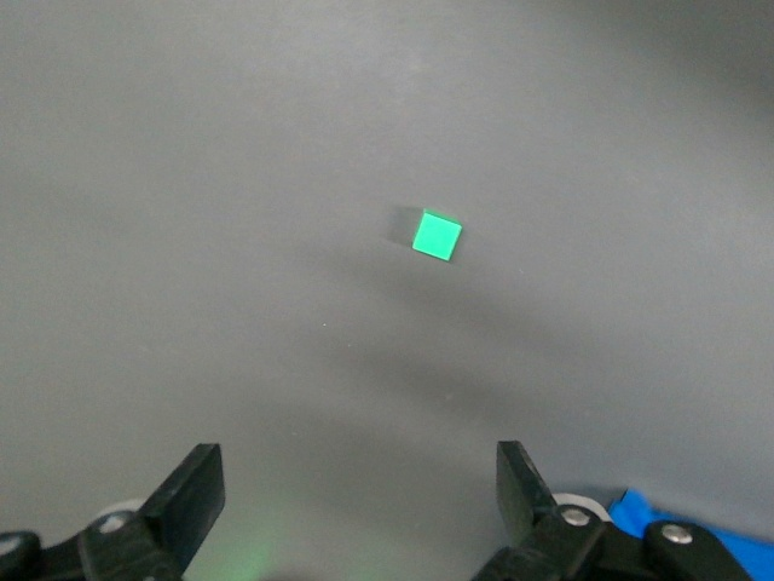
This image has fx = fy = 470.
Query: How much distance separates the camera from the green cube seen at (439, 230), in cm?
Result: It's about 44.1 centimeters away.
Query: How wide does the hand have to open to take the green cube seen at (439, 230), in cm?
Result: I'd estimate 3.9 centimeters.
